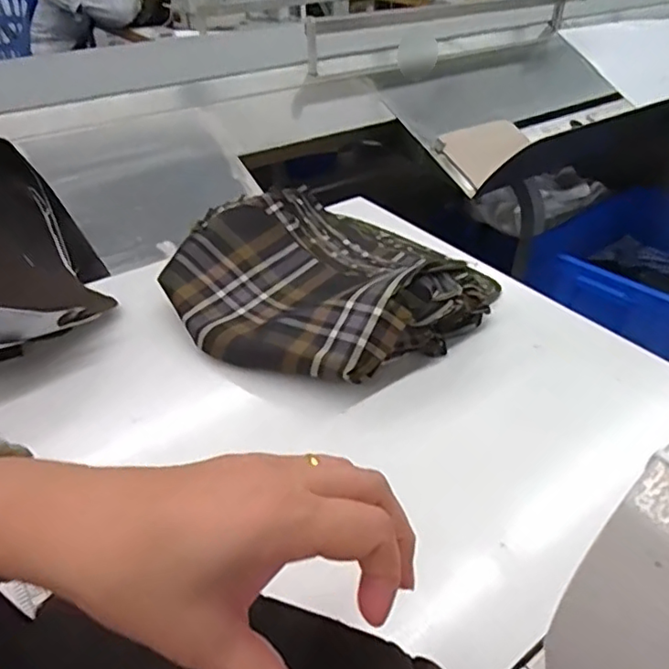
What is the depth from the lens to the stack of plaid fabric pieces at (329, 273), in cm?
56.9
